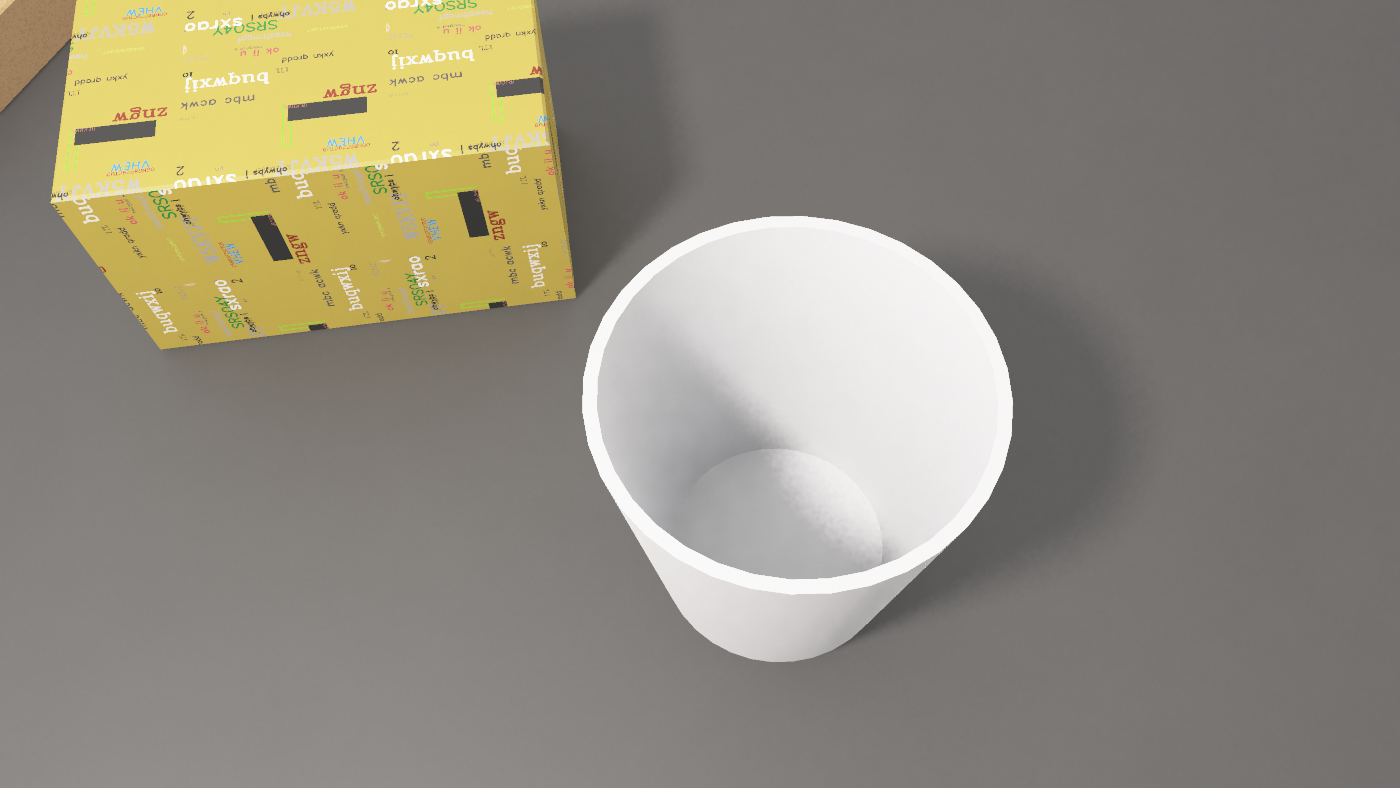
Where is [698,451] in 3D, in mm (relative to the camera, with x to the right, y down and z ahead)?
(0, 15, 335)

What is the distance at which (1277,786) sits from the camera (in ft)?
1.010

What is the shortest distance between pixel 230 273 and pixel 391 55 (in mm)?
74

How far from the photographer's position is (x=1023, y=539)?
33.9 centimetres

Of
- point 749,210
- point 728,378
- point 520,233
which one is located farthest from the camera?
point 749,210

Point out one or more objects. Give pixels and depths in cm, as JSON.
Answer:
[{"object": "cup", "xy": [794, 425], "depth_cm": 33.9}]

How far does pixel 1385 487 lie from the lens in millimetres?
346

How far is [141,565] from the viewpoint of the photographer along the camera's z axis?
1.105 ft

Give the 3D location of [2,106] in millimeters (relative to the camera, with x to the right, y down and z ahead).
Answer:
(-228, -94, 411)

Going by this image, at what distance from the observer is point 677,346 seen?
29.7cm

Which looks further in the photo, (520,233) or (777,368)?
(520,233)

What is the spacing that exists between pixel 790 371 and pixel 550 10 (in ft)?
0.606

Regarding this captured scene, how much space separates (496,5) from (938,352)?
0.501 ft

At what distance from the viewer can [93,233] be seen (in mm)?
319

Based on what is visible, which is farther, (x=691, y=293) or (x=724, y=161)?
(x=724, y=161)

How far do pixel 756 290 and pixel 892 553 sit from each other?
3.11 inches

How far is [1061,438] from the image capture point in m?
0.354

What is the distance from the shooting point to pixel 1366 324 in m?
0.371
